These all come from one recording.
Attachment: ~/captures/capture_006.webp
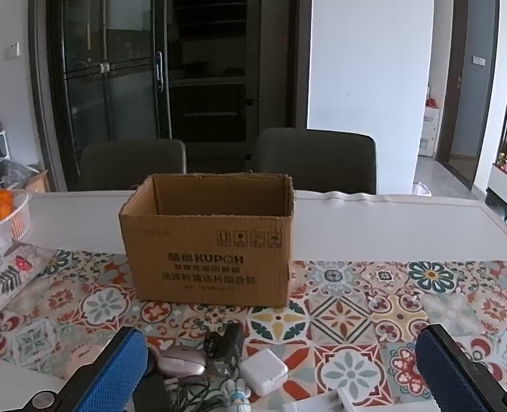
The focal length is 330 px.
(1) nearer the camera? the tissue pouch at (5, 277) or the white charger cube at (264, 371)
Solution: the white charger cube
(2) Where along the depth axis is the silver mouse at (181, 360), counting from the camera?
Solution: ~34.9 centimetres
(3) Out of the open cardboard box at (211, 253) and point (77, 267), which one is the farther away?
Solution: point (77, 267)
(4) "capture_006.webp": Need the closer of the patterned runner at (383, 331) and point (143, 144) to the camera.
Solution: the patterned runner at (383, 331)
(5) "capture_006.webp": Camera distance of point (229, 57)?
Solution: ~258.7 centimetres
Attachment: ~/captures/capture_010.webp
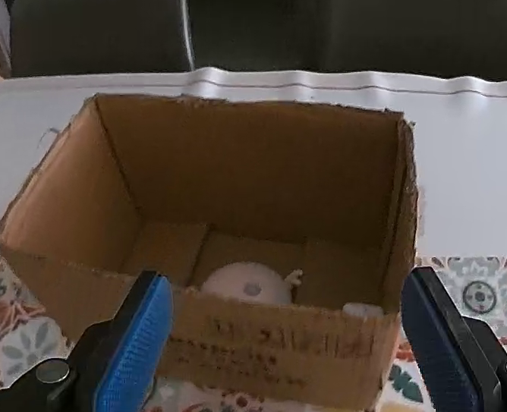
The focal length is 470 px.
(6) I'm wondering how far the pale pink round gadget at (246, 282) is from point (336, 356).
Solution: ~13.2 centimetres
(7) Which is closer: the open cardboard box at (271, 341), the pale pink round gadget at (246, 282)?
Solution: the open cardboard box
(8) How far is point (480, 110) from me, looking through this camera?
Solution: ~51.2 centimetres
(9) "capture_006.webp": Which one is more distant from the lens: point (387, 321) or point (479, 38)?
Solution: point (479, 38)
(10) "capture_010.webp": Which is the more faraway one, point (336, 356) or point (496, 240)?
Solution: point (496, 240)
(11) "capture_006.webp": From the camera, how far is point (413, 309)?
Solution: ~44.2 centimetres
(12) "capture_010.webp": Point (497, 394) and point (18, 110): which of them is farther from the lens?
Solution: point (18, 110)
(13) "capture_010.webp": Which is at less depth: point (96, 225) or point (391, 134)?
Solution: point (391, 134)
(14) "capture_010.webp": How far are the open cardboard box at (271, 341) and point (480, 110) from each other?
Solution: ~42.9 centimetres
